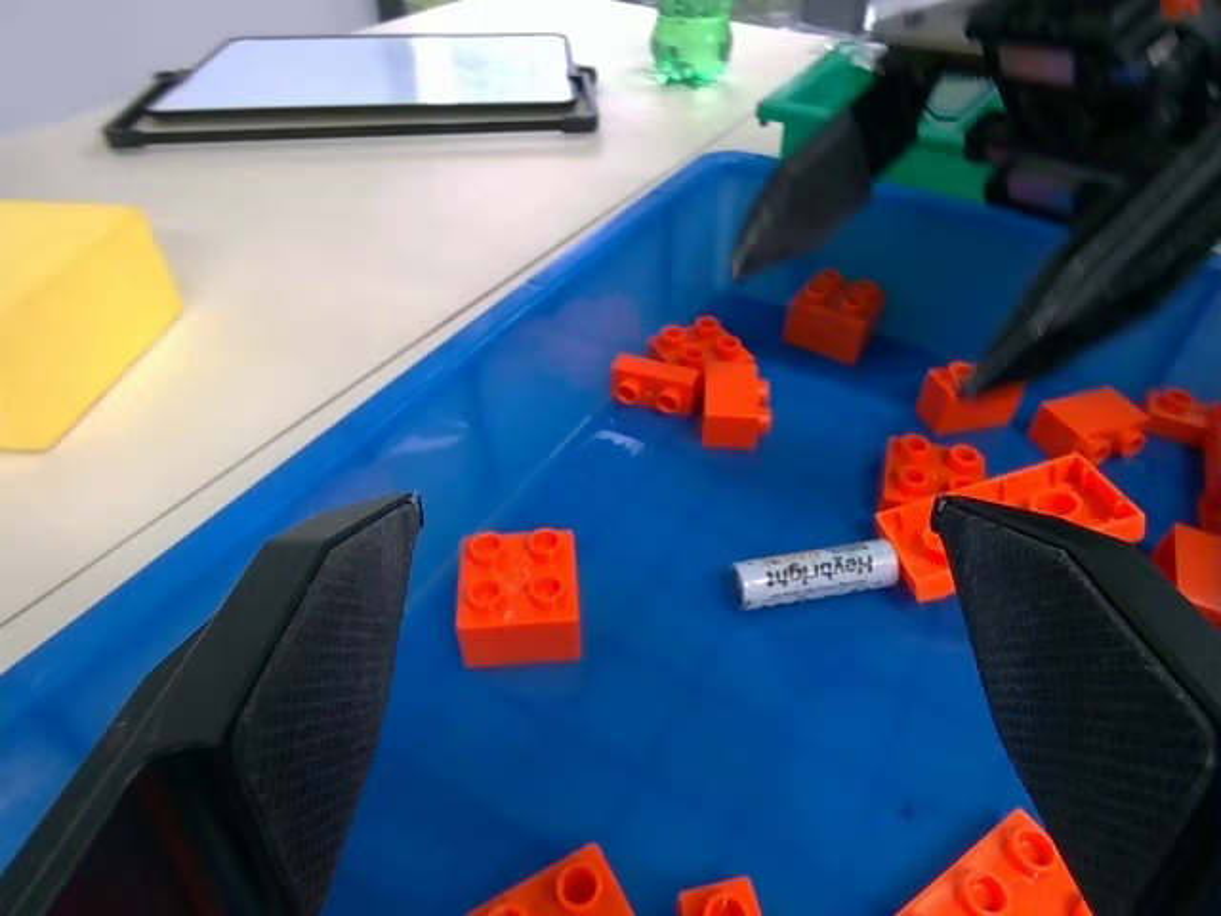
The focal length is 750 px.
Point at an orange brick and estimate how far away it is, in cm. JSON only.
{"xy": [519, 590], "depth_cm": 19.4}
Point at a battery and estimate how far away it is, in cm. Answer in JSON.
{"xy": [849, 567], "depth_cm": 20.7}
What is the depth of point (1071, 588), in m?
0.07
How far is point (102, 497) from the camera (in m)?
0.25
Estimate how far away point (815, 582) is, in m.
0.20
